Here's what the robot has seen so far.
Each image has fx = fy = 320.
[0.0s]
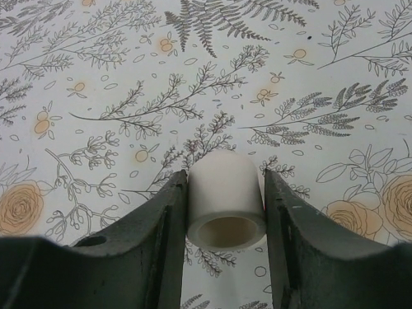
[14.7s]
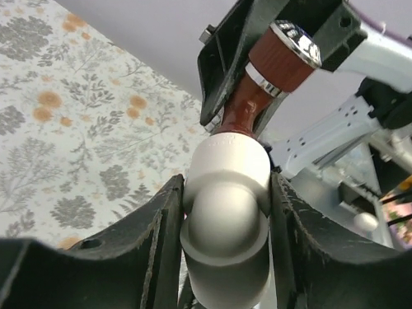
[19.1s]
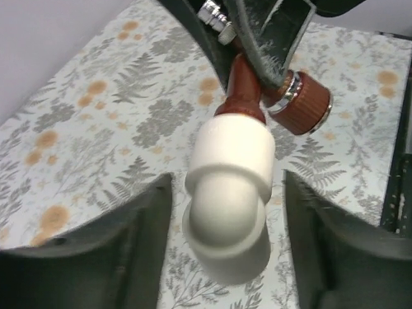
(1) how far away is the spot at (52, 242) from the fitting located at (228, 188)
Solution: around 6.0 cm
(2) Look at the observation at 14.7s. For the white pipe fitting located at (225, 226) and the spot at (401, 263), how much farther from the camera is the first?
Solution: around 7.9 cm
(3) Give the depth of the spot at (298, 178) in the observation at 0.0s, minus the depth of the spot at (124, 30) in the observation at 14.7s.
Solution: -64.6 cm
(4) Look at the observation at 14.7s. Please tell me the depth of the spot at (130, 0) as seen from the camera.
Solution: around 79.0 cm
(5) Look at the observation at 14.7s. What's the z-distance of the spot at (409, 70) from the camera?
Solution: around 41.6 cm
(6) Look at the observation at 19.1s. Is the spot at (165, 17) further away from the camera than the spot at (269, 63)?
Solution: yes
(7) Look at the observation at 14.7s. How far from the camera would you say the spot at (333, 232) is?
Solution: around 8.1 cm
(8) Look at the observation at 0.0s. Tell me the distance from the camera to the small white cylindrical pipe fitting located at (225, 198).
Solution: around 12.9 cm
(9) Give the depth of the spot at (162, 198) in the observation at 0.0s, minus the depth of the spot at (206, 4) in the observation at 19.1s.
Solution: -10.1 cm
